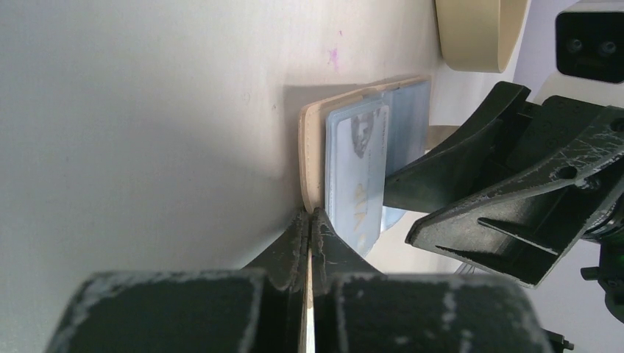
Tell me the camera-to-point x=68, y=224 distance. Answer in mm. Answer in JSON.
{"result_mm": 78}
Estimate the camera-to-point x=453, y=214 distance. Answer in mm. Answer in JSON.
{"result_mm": 155}
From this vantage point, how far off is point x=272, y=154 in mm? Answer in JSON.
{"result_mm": 129}
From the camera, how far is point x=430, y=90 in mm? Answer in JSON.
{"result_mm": 232}
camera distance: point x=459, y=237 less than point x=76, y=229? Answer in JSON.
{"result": false}
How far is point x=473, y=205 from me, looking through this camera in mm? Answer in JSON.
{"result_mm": 156}
